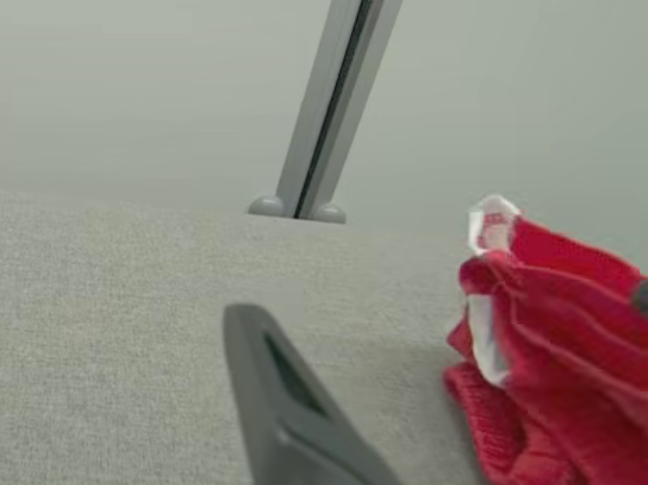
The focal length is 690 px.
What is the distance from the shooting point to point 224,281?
36.2 cm

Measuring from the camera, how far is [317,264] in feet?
1.36

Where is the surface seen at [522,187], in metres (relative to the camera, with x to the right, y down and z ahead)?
(0.213, -0.060, 0.889)

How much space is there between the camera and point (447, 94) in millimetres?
810

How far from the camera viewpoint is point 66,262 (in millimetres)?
340

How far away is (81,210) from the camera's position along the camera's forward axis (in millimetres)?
414

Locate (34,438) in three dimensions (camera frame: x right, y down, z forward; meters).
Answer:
(-0.100, 0.070, 0.225)

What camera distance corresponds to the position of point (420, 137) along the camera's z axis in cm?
82.9

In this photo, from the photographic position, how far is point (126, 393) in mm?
261

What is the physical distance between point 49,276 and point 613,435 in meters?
0.24

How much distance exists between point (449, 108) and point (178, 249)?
0.50 metres

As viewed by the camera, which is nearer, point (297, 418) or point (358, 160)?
point (297, 418)

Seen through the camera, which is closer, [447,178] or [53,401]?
[53,401]

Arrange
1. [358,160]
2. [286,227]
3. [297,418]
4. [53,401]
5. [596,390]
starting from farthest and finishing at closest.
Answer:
[358,160], [286,227], [596,390], [53,401], [297,418]

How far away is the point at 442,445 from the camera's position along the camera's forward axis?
0.955 feet

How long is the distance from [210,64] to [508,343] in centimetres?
52.3

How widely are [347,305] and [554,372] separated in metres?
0.12

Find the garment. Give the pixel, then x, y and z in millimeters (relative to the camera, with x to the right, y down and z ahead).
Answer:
[592,400], at (87, 54, 269)
